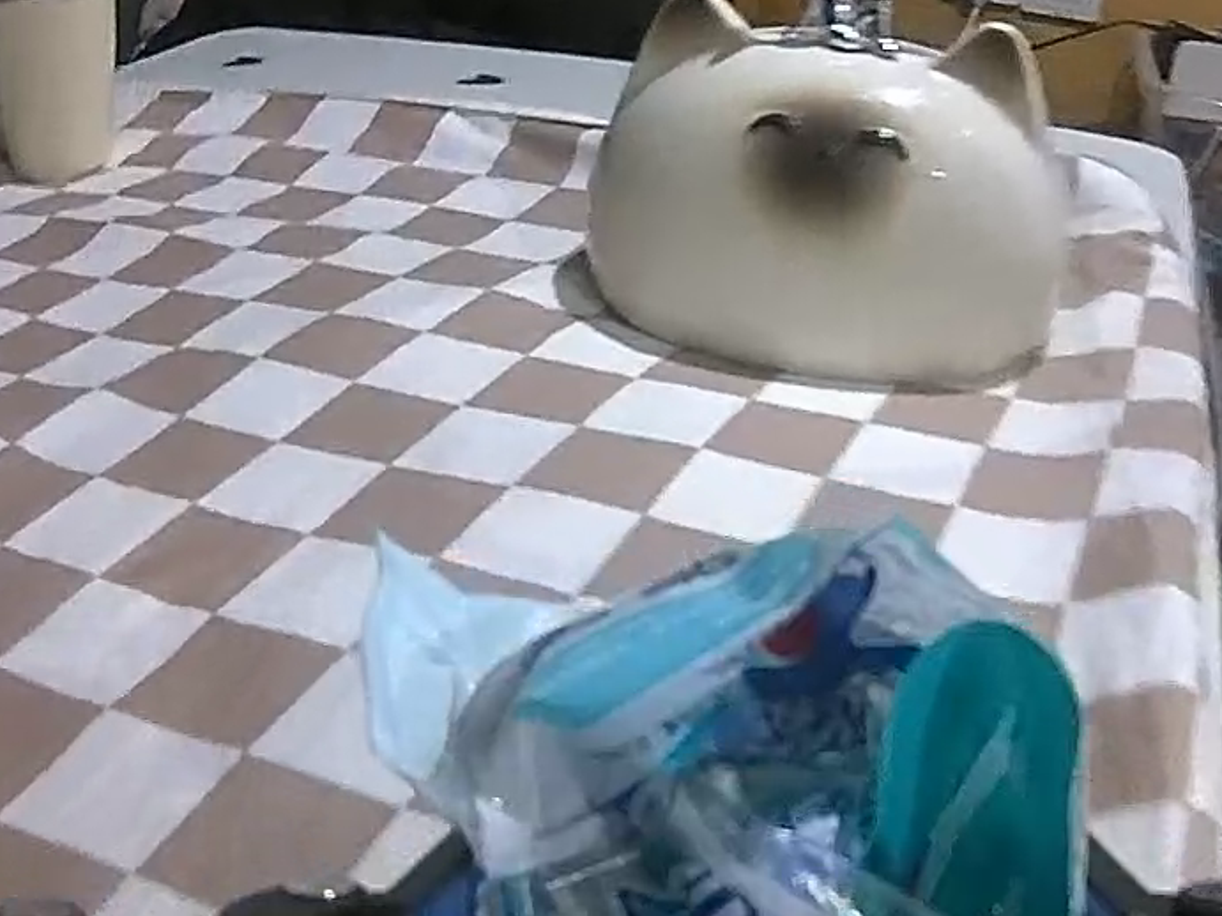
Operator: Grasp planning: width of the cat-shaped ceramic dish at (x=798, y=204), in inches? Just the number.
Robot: 4.4
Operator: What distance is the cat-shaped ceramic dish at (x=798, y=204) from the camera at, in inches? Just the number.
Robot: 16.5
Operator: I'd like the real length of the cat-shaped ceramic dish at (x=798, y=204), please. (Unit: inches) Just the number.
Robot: 6.6
